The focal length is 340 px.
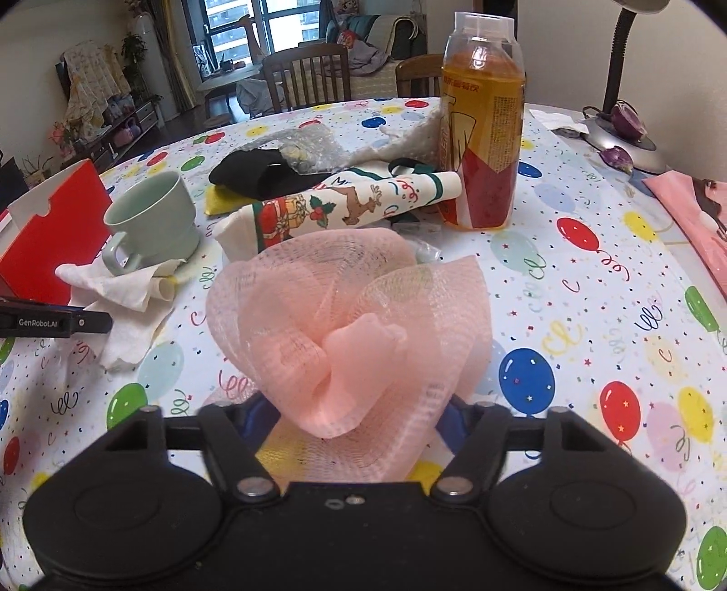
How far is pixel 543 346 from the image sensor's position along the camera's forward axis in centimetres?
20.0

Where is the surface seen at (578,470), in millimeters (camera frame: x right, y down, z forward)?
(46, 33, 53)

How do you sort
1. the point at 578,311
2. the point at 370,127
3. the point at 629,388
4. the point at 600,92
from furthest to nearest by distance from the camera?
1. the point at 600,92
2. the point at 370,127
3. the point at 578,311
4. the point at 629,388

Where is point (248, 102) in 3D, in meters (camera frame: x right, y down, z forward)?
(-0.814, -1.564, 2.104)

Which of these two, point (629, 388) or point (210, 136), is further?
point (210, 136)

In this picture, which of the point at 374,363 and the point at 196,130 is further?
the point at 196,130

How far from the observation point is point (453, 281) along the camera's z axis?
0.132 metres

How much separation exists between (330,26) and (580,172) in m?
4.321

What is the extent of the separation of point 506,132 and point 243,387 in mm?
256

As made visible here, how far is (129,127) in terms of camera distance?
106.19 inches

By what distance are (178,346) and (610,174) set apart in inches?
21.42

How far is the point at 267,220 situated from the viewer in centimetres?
18.9

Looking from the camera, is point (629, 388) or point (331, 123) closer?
point (629, 388)

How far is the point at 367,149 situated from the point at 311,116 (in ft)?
1.048

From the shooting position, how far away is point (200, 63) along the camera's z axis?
3.500 meters

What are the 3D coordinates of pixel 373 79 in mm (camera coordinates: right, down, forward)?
(92, -1268, 1548)

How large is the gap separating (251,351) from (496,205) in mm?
230

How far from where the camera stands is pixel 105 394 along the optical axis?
20.8 cm

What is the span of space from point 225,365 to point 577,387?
0.233m

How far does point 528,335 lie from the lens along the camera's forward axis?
0.679ft

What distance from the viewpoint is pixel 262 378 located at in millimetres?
118

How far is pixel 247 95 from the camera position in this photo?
2068 millimetres

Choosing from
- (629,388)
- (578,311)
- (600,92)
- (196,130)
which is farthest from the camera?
(196,130)
